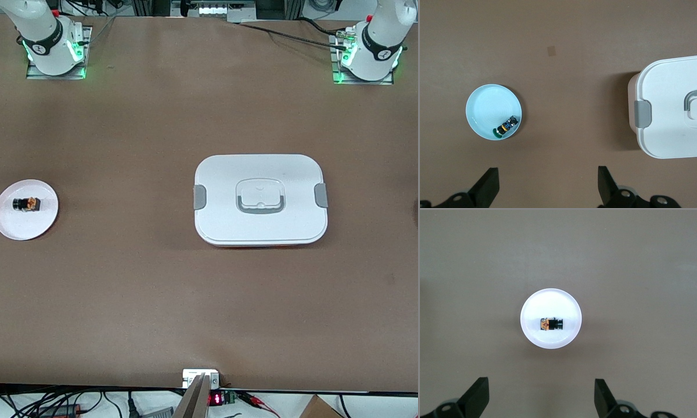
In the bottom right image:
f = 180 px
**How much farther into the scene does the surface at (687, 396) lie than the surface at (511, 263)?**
about 8.5 cm

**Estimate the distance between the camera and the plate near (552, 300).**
about 54.4 cm

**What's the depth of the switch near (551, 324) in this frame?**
about 53.2 cm

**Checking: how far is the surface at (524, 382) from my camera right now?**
about 58.1 cm

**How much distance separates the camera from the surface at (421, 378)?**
about 56.0 cm

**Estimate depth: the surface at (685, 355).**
about 59.9 cm

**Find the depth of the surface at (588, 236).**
about 53.3 cm

